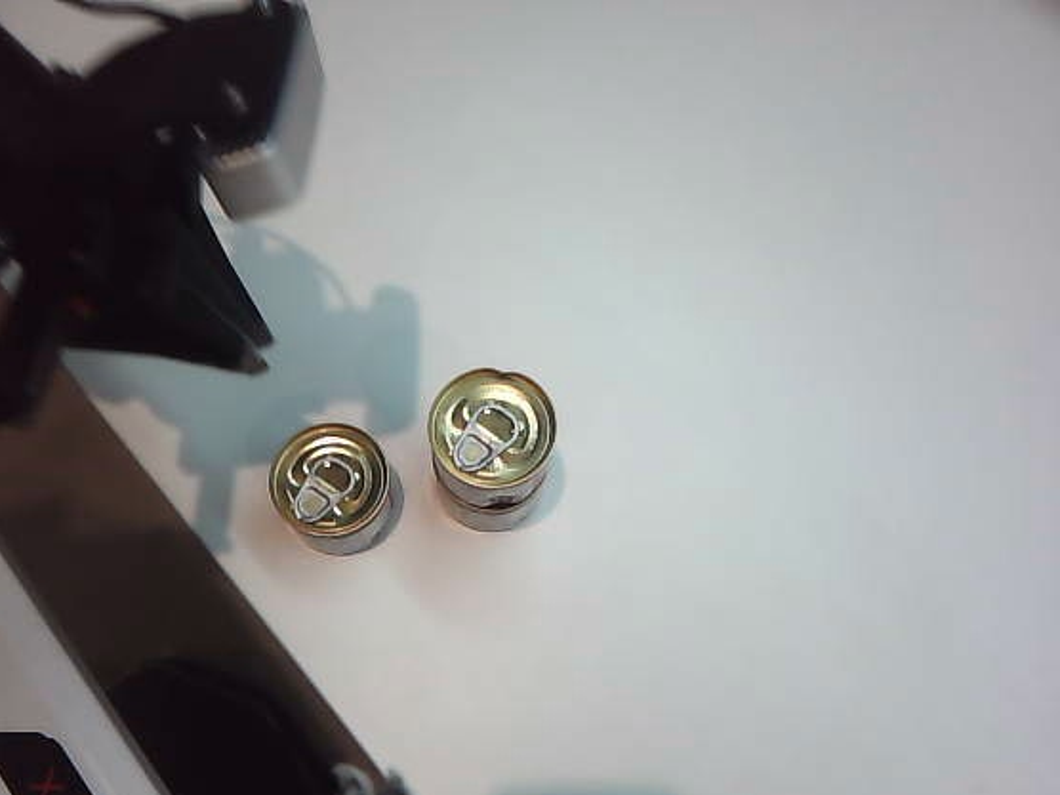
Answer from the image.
Quick one: depth of the top can at (490, 418)?
approximately 14.4 in
Is the top can at (490, 418)'s width under 3 in?
yes
